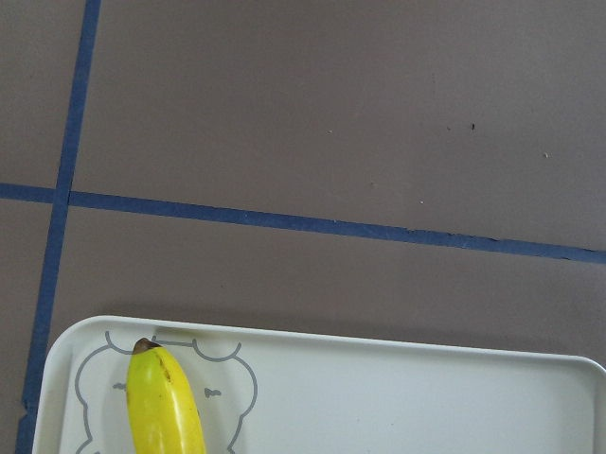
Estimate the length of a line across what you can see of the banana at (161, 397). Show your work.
True size ≈ 3.6 cm
Edges: (127, 403), (191, 392)
Size in the image = √((191 - 127)² + (403 - 392)²) = 65 px
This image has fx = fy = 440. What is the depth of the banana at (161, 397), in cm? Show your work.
Depth = focal length · true size / size in the image = 440 · 3.6 / 65 = 24.4 cm
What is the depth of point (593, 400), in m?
0.311
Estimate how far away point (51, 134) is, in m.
0.292
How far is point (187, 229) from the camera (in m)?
0.296
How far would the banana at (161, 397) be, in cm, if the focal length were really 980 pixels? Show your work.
Depth = focal length · true size / size in the image = 980 · 3.6 / 65 = 54.3 cm
